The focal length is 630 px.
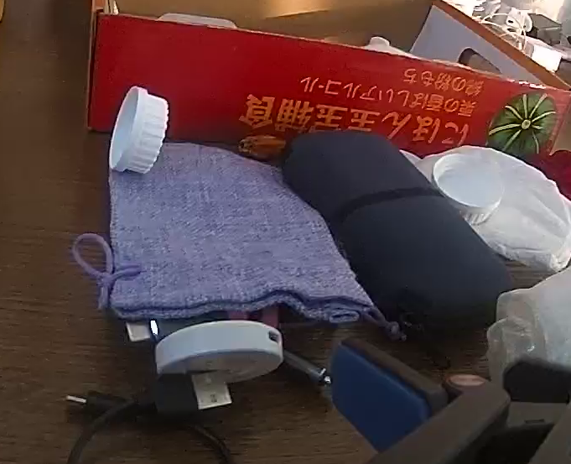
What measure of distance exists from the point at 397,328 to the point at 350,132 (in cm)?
13.1

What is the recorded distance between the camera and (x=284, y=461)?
0.197 metres

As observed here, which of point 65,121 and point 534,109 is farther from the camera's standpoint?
point 534,109

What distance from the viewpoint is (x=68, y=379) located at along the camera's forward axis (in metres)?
0.199

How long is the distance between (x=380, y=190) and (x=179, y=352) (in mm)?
150

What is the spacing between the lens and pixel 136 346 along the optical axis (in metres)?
0.221

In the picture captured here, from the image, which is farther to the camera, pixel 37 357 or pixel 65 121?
pixel 65 121

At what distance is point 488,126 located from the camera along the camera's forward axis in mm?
402

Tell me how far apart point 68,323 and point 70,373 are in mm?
25

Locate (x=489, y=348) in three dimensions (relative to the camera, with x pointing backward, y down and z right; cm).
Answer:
(-24.8, 4.8, 8.6)

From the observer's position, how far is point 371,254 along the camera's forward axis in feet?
0.881

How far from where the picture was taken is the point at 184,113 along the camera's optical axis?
345mm

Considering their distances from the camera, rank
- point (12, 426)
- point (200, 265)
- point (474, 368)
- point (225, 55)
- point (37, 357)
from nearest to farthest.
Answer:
point (12, 426) < point (37, 357) < point (200, 265) < point (474, 368) < point (225, 55)

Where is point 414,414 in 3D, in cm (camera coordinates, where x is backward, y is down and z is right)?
(-11.0, 3.3, 2.5)

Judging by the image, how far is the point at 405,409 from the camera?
113 millimetres

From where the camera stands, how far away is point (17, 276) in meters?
0.233

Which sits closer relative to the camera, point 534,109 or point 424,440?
point 424,440

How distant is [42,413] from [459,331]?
175mm

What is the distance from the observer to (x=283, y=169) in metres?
0.323

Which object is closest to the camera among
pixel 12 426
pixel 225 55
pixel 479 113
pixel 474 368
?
pixel 12 426

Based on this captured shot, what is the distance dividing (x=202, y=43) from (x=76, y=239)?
0.424 feet

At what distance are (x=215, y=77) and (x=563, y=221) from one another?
21.1cm

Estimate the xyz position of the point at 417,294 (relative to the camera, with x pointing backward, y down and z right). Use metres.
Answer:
(-0.252, 0.026, 0.054)
